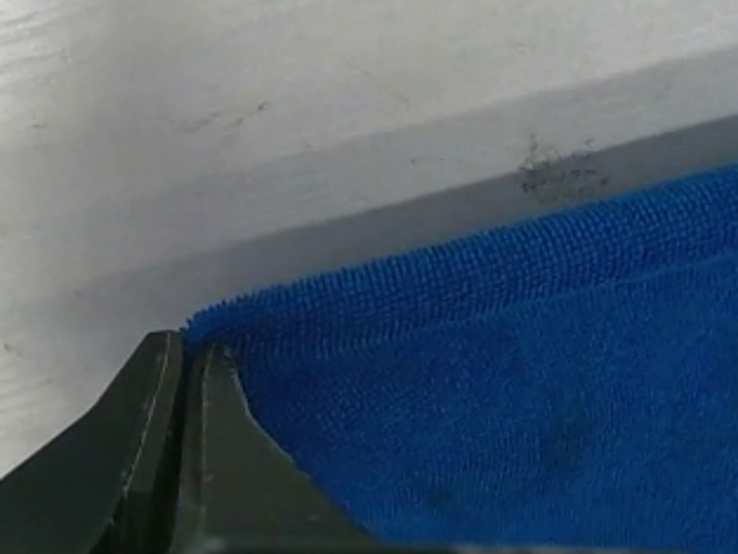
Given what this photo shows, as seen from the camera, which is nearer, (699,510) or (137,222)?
(137,222)

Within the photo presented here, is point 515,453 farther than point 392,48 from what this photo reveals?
Yes

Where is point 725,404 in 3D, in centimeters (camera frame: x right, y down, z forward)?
(7.3, 2.6, 20.7)

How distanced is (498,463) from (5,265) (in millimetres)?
107

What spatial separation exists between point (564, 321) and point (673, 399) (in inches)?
1.25

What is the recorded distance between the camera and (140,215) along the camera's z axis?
16.9 cm

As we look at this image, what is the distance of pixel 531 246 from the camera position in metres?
0.17

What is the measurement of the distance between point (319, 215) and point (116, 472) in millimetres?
97

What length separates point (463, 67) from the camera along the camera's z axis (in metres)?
0.18

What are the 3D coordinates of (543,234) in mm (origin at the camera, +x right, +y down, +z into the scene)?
(31, -8, 176)

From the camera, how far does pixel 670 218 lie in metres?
0.18

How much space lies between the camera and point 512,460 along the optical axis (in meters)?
0.20

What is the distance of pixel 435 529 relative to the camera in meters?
0.20

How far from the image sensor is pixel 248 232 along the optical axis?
17.6 cm

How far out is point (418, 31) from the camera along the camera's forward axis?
173mm

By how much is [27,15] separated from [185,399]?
8.0 cm

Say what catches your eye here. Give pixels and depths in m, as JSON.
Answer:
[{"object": "towel", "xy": [647, 385], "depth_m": 0.200}]

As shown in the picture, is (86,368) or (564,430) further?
(564,430)
